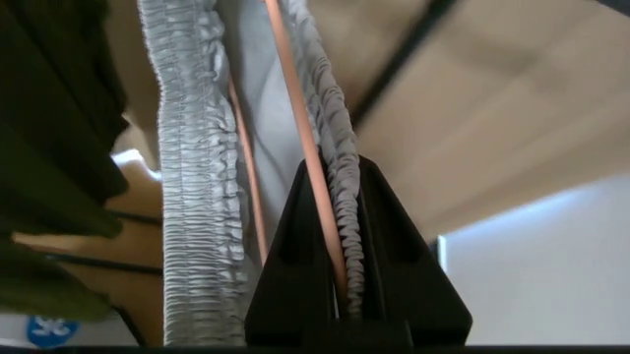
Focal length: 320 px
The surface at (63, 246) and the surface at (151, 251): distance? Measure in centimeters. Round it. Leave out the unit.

23

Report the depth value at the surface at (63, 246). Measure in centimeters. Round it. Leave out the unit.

91

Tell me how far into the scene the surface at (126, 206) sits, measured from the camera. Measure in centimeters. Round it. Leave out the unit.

98

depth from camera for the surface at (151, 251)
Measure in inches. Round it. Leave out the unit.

39

